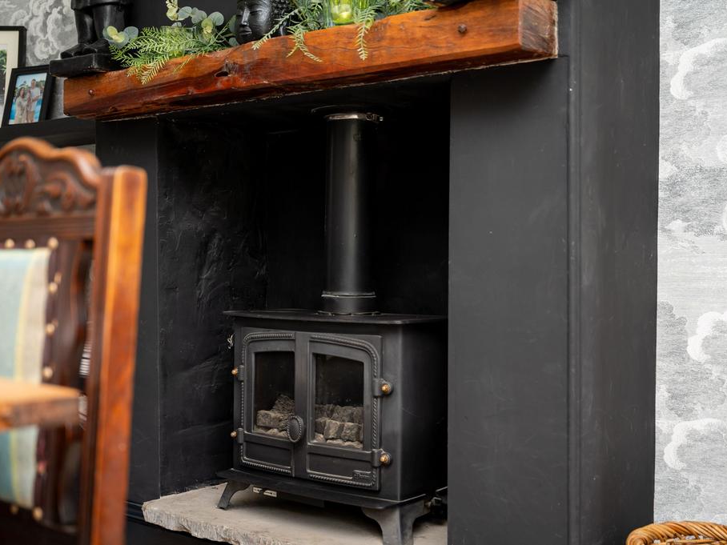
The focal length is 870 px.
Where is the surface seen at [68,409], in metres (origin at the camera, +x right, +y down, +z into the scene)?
(-0.33, 0.15, 0.96)

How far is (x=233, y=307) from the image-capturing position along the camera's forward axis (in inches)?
137

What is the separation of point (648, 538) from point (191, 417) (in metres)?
1.73

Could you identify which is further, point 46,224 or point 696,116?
point 696,116

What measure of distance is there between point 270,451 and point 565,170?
54.5 inches

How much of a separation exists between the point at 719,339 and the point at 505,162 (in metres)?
0.86

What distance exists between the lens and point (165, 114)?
3.13 metres

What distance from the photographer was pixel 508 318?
2361 millimetres

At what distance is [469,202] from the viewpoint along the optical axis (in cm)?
243

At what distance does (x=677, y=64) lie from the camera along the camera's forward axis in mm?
2669

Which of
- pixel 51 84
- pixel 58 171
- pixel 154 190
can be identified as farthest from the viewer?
pixel 51 84

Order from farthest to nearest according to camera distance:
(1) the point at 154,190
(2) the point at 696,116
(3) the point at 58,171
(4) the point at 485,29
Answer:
(1) the point at 154,190
(2) the point at 696,116
(4) the point at 485,29
(3) the point at 58,171

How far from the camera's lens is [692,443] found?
104 inches

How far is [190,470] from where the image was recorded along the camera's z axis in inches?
130

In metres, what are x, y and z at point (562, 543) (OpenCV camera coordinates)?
(0.52, 0.71, 2.27)

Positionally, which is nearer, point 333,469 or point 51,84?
point 333,469

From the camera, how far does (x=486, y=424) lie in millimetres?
2399

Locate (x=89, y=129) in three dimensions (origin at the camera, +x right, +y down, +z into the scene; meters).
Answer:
(-1.13, -0.59, 3.56)

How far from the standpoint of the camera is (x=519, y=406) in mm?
2342

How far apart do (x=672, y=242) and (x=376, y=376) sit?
3.24 ft

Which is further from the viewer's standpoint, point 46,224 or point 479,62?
point 479,62

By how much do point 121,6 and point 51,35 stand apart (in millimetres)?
1207

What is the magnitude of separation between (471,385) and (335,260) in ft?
2.48
